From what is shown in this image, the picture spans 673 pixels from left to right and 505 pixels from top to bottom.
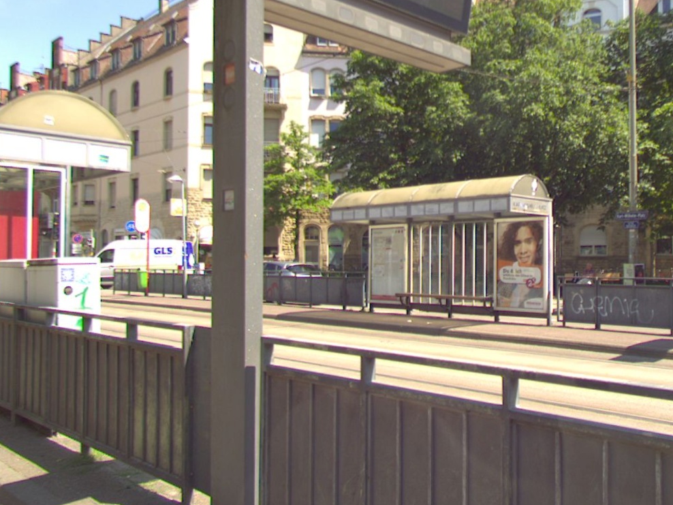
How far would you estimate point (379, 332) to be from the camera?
45.4 feet

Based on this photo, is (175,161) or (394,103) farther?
(175,161)

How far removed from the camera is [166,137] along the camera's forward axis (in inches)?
1899

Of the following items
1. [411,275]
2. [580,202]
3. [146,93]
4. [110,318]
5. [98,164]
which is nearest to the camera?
[110,318]

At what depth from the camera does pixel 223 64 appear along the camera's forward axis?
135 inches

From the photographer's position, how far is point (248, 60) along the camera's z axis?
10.8ft

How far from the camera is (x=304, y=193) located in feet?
138

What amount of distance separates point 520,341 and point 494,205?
2.58m

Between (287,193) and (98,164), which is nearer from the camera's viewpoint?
(98,164)

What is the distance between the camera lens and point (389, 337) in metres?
13.0

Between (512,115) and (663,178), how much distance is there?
5958 mm

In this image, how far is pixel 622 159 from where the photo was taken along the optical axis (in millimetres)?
25088

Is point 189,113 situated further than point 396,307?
Yes

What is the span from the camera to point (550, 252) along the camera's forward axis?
42.4 ft

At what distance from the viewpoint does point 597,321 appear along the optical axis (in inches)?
477

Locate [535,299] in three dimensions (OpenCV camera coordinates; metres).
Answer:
(3.95, 0.91, 13.12)

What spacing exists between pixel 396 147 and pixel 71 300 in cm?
2609

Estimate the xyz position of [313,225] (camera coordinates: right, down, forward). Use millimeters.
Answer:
(-1420, -1763, 46245)

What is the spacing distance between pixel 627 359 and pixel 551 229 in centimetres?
402

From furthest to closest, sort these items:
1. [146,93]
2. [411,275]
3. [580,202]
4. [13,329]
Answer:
[146,93], [580,202], [411,275], [13,329]

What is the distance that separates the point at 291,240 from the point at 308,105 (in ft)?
29.2

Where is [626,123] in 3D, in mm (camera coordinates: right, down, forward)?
(10602, -4593, 23674)

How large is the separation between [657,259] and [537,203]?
30.6m
